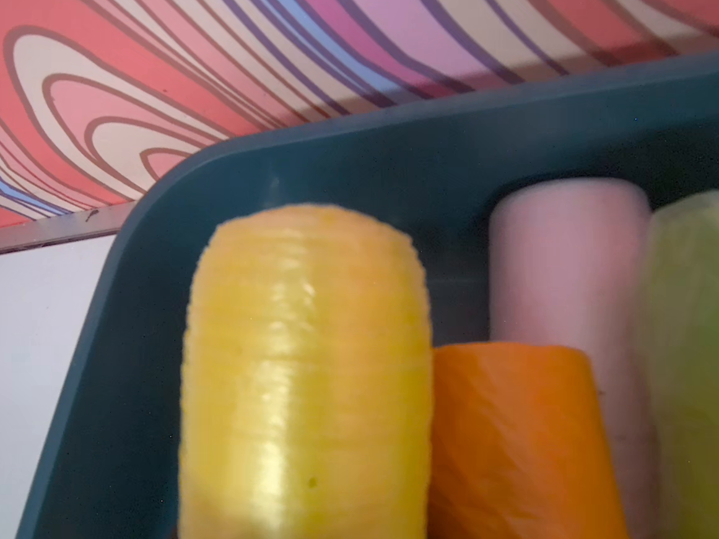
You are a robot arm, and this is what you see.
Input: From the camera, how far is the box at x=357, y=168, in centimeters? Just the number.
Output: 15.8
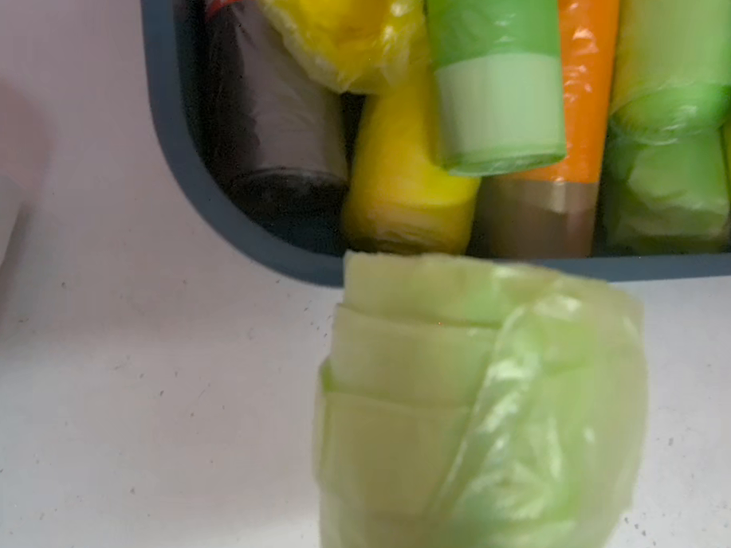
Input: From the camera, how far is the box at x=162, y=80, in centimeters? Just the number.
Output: 14.8
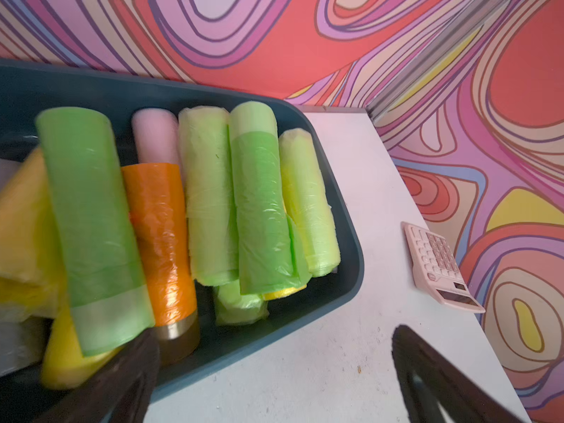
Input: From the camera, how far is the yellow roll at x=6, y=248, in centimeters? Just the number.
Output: 12.8
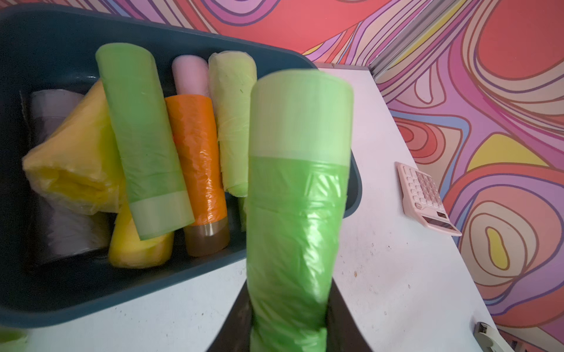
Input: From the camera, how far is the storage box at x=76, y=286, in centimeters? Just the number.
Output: 16.4
